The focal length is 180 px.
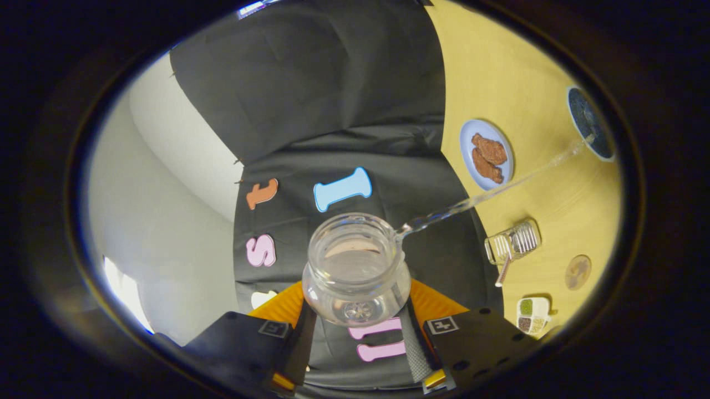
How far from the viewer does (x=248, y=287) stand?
0.78m

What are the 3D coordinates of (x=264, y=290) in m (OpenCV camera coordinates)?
(-0.488, 0.496, 0.747)

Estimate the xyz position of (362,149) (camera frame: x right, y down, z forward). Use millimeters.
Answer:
(13, -347, 941)

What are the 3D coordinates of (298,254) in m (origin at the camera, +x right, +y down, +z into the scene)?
(-0.284, 0.259, 0.784)

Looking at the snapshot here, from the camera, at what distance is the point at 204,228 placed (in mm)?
1704

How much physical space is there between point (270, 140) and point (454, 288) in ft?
4.57

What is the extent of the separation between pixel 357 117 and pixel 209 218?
7.715 feet

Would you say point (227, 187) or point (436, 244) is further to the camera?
point (227, 187)

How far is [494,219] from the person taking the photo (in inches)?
16.35

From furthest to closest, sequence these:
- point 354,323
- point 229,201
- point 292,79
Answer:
point 229,201, point 292,79, point 354,323

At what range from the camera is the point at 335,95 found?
0.77m

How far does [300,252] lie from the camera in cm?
78.5

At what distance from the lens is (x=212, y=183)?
60.23 inches

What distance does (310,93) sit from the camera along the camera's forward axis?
0.73m

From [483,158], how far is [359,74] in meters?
0.69

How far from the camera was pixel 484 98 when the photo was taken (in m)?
0.25

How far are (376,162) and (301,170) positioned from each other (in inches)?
19.12

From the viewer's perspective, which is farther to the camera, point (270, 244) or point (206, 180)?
point (206, 180)

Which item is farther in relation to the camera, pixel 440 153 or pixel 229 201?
pixel 229 201

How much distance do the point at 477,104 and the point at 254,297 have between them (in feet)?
4.14

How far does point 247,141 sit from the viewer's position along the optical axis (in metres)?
1.03

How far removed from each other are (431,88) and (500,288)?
1083mm

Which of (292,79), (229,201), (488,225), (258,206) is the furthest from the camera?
(229,201)
